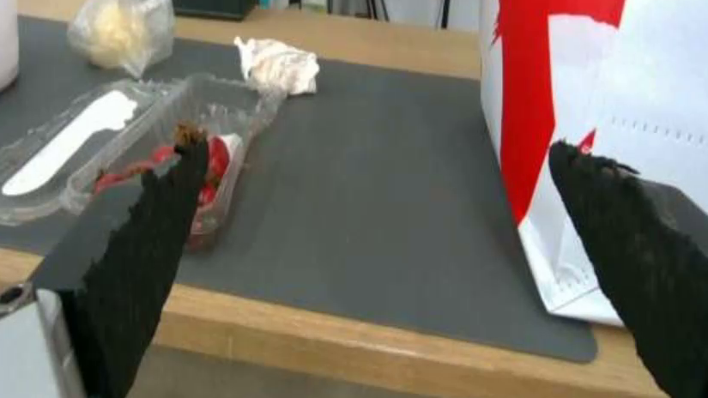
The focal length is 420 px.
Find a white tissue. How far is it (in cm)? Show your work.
Location: (276, 64)
Edges: (240, 56), (315, 76)
Size in pixels = √((315 - 240)² + (76 - 56)²) = 78 px
Real size ≈ 8.7 cm
Depth = focal length × real size / size in pixels = 420 × 8.7 / 78 = 46.8 cm
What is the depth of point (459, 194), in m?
0.369
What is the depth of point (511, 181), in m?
0.296
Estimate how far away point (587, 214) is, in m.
0.108
